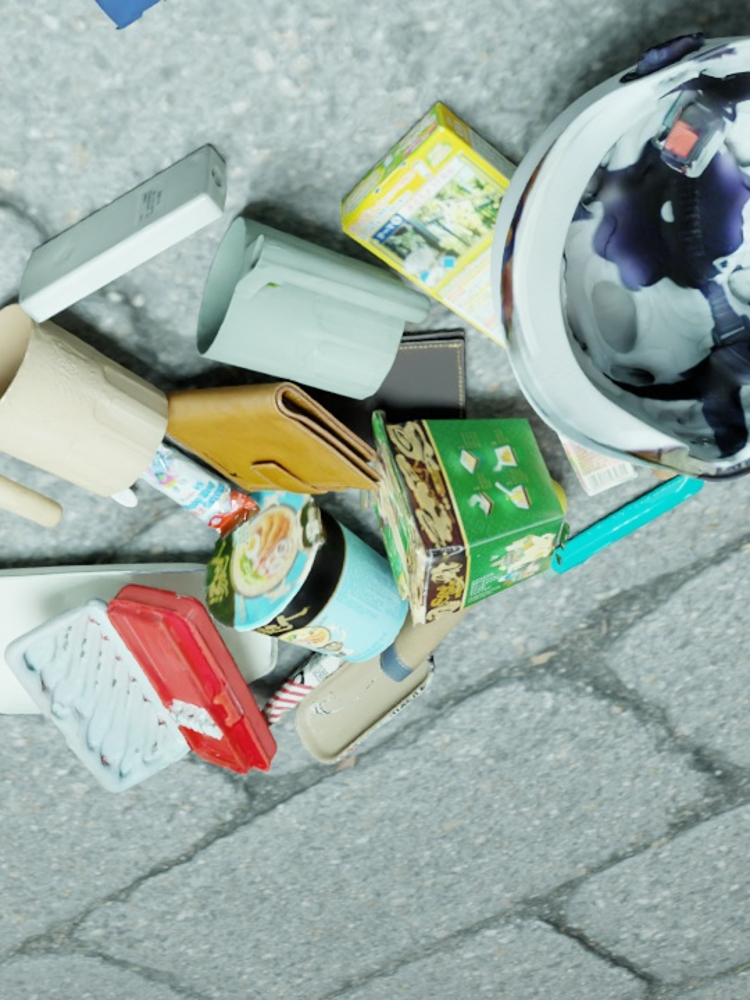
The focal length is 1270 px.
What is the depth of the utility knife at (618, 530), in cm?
95.3
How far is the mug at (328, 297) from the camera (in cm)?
73.4
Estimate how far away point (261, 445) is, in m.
0.802
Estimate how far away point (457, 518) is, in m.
0.794
